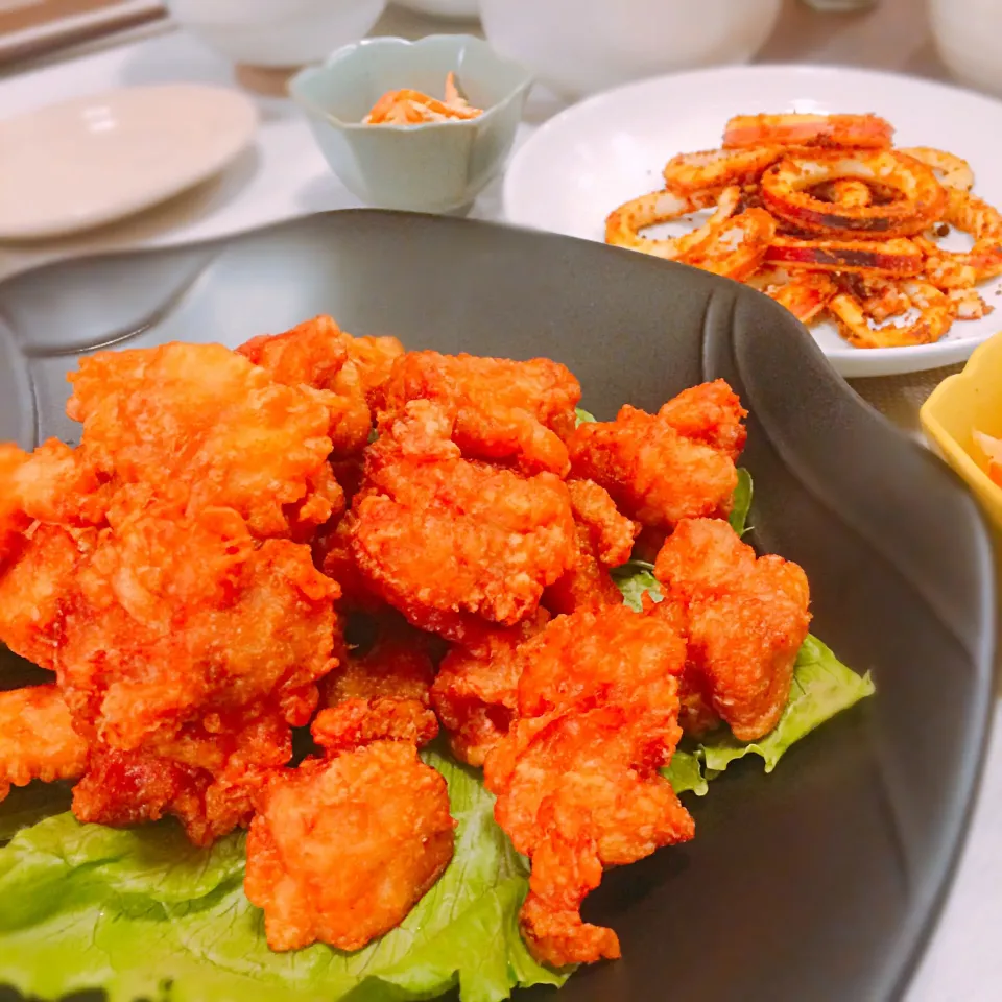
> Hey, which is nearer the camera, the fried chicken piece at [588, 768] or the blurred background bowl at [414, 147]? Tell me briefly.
the fried chicken piece
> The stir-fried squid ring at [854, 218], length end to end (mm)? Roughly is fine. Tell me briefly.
Around 64 millimeters, longest side.
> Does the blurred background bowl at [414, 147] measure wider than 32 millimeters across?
Yes.
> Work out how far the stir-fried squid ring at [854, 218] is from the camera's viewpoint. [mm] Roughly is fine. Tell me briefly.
Looks like 478 millimeters.
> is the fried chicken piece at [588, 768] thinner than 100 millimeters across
Yes.
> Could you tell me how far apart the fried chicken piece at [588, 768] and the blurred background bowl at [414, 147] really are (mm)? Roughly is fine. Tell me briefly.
~257 millimeters
